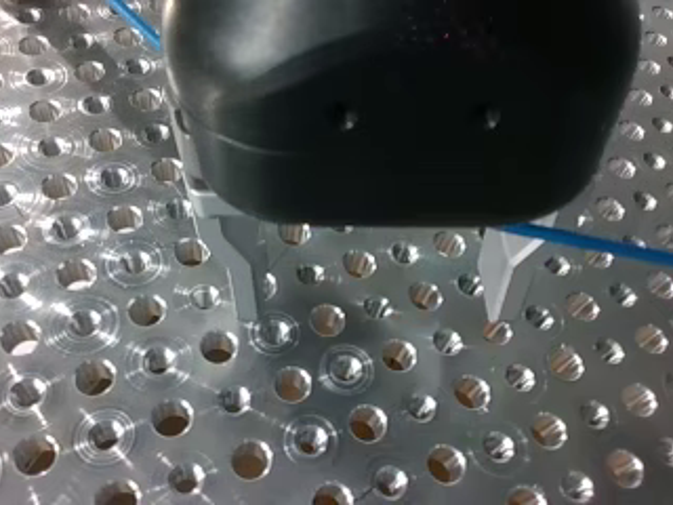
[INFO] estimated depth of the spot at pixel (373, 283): 0.172m.
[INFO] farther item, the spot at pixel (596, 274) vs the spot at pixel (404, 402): The spot at pixel (596, 274).
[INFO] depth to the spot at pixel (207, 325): 0.157m.
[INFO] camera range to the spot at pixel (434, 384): 0.158m.
